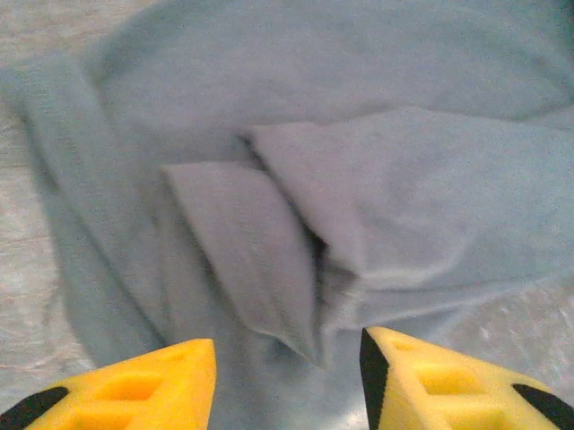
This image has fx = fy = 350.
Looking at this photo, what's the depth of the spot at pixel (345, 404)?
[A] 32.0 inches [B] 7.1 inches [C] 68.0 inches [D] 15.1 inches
B
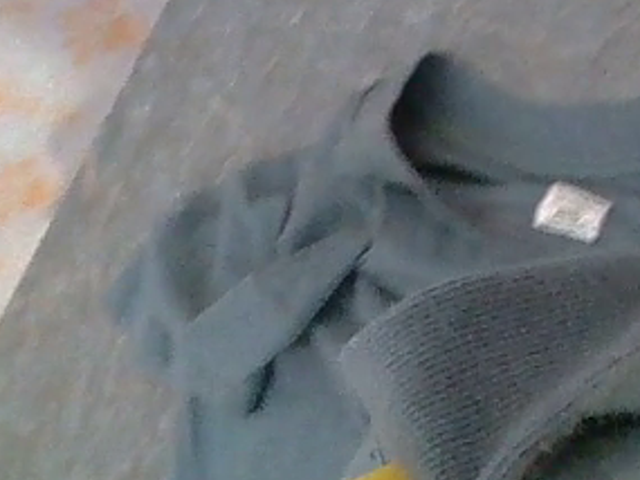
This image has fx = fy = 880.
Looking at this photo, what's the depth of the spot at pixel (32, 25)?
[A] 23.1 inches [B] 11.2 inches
A
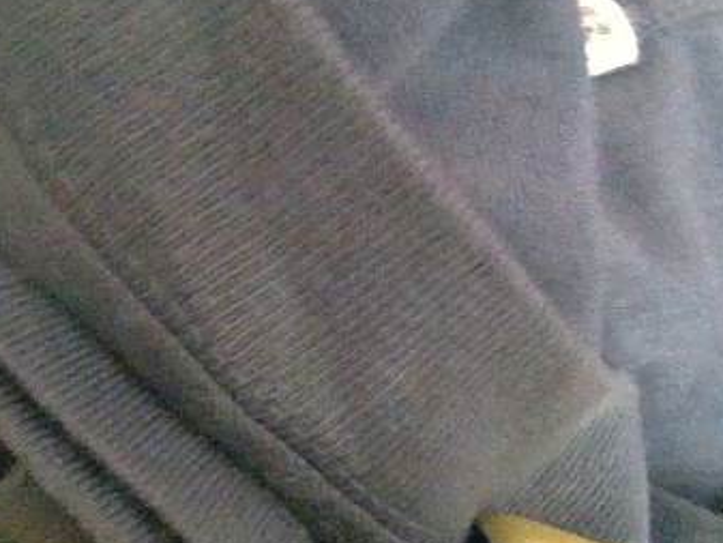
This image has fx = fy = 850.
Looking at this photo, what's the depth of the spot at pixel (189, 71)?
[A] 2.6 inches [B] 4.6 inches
A
